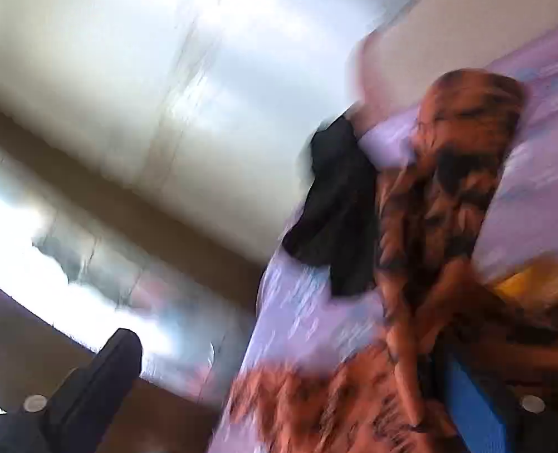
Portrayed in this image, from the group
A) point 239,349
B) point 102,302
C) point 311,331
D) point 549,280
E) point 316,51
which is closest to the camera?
point 549,280

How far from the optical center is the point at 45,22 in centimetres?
81.2

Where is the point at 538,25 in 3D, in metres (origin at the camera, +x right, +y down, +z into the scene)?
(0.321, -0.249, 0.276)

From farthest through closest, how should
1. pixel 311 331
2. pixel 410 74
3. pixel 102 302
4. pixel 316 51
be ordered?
1. pixel 102 302
2. pixel 316 51
3. pixel 311 331
4. pixel 410 74

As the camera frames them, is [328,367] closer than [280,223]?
Yes

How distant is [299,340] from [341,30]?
0.651 meters

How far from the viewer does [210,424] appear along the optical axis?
0.976 m

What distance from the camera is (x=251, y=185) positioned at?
116.5 cm

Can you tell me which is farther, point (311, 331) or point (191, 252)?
point (191, 252)

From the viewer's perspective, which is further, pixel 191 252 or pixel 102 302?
pixel 191 252

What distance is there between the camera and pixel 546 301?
8.91 inches

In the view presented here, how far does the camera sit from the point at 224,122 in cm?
97.4

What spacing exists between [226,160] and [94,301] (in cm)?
63.5

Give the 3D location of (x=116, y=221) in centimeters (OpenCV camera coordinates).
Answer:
(-56.6, -1.6, 110.1)

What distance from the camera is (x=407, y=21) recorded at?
1.539 feet

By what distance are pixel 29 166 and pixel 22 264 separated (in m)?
0.370

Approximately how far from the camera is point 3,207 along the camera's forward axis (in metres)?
0.921

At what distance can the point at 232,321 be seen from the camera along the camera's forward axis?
117.0 centimetres

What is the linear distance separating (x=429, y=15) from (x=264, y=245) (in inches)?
40.99

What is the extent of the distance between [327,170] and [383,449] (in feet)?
1.811

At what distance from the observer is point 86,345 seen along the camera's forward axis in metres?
0.866

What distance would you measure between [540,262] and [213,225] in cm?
113.2

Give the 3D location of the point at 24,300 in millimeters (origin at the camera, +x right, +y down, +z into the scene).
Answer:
(-806, 235, 848)
